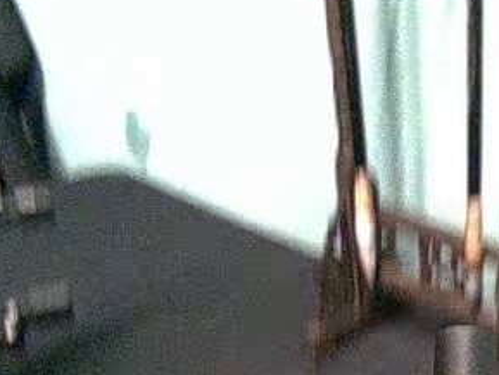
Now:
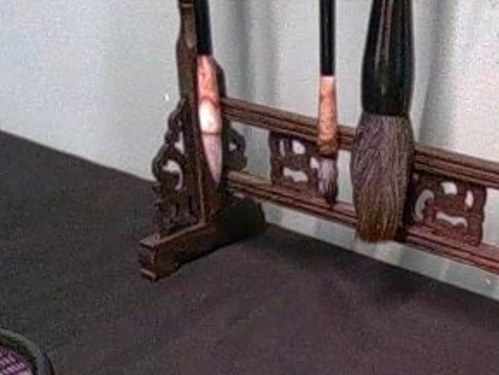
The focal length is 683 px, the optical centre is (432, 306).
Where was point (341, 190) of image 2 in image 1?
[485, 299]
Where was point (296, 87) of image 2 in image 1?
[443, 184]
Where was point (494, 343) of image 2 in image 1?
out of view
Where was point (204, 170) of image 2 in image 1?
[360, 272]
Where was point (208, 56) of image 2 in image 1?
[363, 169]
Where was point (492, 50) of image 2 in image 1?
out of view
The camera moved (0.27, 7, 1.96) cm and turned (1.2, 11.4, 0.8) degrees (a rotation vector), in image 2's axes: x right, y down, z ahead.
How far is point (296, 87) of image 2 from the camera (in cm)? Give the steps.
In image 1: (443, 184)
Lens distortion: small
Without the rotation = (443, 184) rotated by (-1.2, -11.4, -0.8) degrees = (304, 198)
Shift in y = 198 - 87 = 111 px
Pixels from centre = 198 - 306 = -108 px
Depth = (focal length * move down - pixels from centre * move ahead) / shift = (683 * 7 - (-108) * 1.96) / 111 = (4781 - (-211.68)) / 111 = 4992.68 / 111 = 45.0 cm
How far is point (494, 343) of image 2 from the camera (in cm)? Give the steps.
In image 1: out of view, so can't triangulate
Estimated depth ~ 38.6 cm
